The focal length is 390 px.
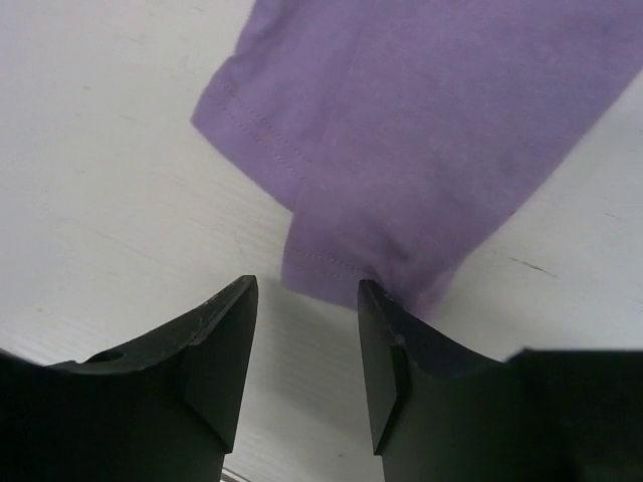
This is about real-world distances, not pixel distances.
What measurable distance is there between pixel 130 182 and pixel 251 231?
0.061m

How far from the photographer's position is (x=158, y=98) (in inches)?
6.32

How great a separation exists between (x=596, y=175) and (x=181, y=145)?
0.154m

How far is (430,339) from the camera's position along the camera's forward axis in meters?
0.088

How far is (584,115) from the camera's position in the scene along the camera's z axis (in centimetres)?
12.5

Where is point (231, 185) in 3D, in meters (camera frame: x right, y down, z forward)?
(-0.037, -0.025, 0.162)

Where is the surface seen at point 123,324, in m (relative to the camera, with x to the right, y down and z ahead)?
(-0.099, 0.039, 0.195)

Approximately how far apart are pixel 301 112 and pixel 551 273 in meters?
0.108

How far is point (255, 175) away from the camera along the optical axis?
158 mm

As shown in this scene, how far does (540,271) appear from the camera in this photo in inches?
5.52

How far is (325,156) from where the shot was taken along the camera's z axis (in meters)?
0.149

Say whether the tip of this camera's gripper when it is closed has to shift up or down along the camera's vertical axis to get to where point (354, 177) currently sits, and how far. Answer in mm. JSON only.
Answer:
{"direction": "up", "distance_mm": 43}

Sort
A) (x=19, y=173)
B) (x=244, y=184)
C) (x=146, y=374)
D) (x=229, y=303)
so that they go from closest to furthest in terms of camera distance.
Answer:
1. (x=146, y=374)
2. (x=229, y=303)
3. (x=244, y=184)
4. (x=19, y=173)

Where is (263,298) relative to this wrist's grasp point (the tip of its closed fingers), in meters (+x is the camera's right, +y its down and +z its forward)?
(-0.019, 0.006, 0.022)

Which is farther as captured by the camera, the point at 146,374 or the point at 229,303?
the point at 229,303

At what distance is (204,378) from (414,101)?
0.363 feet

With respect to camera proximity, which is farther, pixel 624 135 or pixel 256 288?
pixel 256 288

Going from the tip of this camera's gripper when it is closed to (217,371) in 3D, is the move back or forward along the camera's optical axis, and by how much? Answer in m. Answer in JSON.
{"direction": "back", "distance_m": 0.050}

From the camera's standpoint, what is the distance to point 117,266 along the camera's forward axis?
187 millimetres

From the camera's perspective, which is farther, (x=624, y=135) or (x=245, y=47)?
(x=245, y=47)

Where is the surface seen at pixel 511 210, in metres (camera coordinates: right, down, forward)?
(0.067, -0.013, 0.138)

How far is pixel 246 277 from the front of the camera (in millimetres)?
148

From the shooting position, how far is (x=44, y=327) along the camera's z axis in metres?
0.209

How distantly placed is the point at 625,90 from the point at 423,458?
126 mm

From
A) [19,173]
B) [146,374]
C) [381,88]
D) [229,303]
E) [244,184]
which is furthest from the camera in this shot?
[19,173]

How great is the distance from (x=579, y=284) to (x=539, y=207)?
3.2 centimetres

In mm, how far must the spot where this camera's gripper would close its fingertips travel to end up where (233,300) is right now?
36
